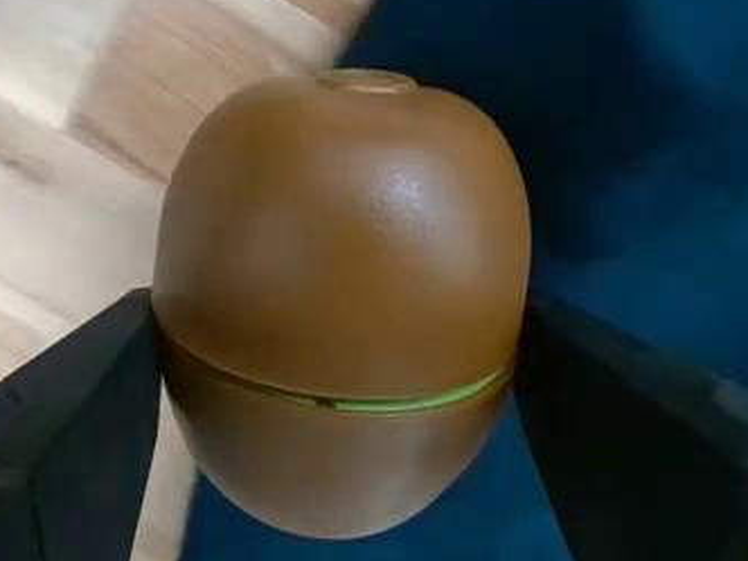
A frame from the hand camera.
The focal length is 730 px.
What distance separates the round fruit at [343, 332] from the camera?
3.3 in
